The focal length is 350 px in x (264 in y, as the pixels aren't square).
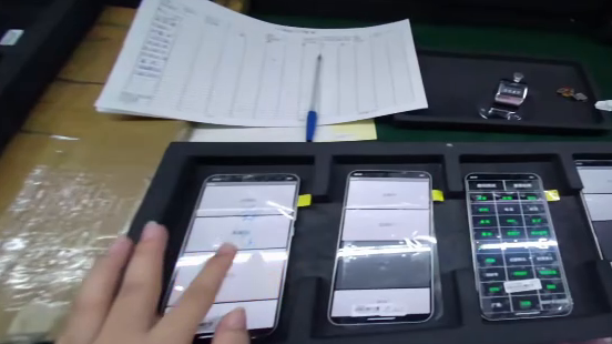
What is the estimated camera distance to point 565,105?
331 mm

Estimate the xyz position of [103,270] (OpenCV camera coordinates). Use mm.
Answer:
(-103, 71, 255)

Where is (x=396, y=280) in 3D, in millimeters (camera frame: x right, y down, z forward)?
(67, 111, 273)

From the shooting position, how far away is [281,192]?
13.24 inches

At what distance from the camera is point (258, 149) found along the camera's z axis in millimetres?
347

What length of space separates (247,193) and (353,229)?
99 millimetres

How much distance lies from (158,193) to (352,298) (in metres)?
0.19

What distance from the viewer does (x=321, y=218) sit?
0.32m

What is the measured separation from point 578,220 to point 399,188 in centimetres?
17.3

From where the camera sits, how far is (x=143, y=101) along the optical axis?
399 mm

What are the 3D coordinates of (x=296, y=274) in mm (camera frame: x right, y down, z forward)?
(-5, 105, 302)

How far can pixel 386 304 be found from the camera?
26.6 centimetres

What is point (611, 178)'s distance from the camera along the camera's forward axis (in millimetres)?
267

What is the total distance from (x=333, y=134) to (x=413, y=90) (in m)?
0.10

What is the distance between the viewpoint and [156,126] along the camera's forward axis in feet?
1.31

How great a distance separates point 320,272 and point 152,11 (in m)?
0.38

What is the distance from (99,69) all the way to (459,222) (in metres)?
0.41

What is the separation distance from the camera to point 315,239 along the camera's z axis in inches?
12.23
